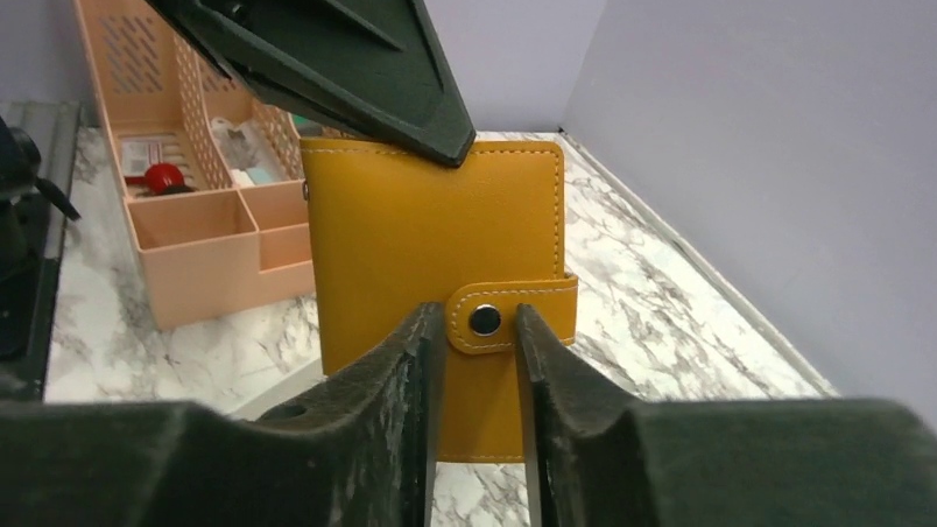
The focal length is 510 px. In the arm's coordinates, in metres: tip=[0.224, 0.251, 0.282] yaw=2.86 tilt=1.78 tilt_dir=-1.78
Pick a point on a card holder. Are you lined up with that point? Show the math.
Card holder: pixel (430, 232)
Spot straight below the gripper: (479, 314)
Gap right in the picture ≈ -0.019 m
Gap up in the picture ≈ 0.009 m
Picture right, in the arm's axes = (cos(yaw), sin(yaw)) = (cos(2.86), sin(2.86)) = (-0.961, 0.278)
Picture up, in the arm's axes = (-sin(yaw), cos(yaw)) = (-0.278, -0.961)
Move = gap right · picture right + gap up · picture up = -0.019 · (-0.961, 0.278) + 0.009 · (-0.278, -0.961) = (0.016, -0.014) m
Goal = tip + move = (0.224, 0.251) + (0.016, -0.014) = (0.240, 0.237) m
Length of the move = √(0.016² + (-0.014)²) = 0.021 m
Lined up (within 0.02 m)? 0.021 ≥ 0.02, so no
